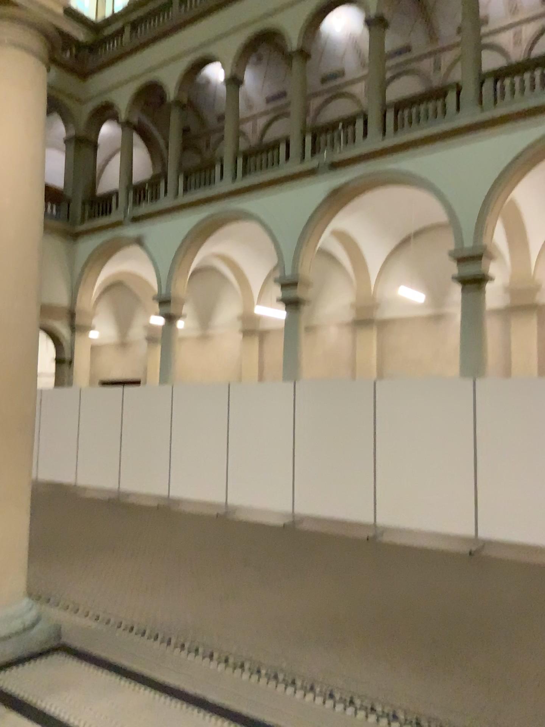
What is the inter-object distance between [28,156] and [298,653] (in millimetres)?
3672

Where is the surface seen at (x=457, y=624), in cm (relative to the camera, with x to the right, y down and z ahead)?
(123, 177, 408)

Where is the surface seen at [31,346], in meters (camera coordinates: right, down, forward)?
(-1.60, -0.10, 4.01)

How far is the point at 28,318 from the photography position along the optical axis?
13.1 feet

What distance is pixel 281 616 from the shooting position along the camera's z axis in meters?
4.27

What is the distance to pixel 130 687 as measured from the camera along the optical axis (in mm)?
3467

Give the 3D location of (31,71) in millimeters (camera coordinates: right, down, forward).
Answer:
(-1653, -1979, 4145)

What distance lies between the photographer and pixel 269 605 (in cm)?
444

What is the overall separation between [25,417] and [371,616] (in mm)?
2716

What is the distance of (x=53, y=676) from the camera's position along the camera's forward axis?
347 cm

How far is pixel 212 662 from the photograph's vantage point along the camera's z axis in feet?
12.2

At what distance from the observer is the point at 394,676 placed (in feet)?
11.8

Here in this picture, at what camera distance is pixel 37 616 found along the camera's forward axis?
3.81 meters

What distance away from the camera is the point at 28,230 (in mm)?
4043
